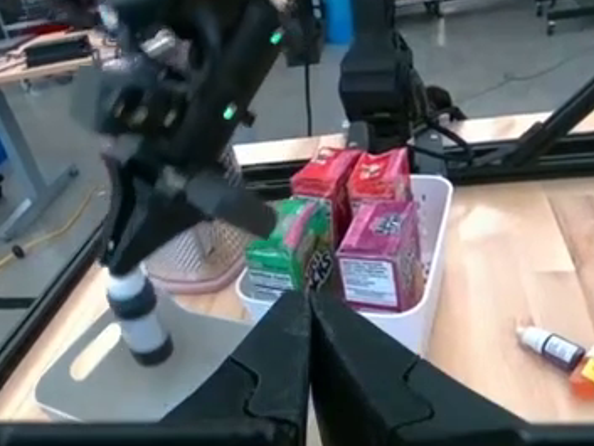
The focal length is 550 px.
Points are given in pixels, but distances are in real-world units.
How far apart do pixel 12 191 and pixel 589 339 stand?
3317 mm

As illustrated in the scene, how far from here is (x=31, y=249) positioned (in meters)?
2.52

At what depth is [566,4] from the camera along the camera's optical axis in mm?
4161

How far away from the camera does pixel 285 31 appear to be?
364 mm

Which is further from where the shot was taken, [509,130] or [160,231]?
[509,130]

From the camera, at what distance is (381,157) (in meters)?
0.49

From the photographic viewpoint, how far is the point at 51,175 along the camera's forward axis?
3.13 metres

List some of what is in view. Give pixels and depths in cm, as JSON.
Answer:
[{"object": "dark cap", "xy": [132, 302], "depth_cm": 40.1}]

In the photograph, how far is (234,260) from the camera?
0.60m

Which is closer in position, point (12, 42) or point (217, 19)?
point (217, 19)

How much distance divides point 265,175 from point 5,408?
423 mm

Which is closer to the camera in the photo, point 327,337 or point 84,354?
point 327,337

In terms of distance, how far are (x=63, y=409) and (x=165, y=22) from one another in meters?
0.29

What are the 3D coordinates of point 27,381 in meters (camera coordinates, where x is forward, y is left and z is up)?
(0.504, 0.259, -0.152)

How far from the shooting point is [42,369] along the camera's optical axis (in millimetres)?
516

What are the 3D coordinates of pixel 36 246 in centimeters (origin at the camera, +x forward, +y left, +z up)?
(254.1, 126.0, -11.3)

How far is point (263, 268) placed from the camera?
0.41 metres

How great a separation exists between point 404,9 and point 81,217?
3.29 meters
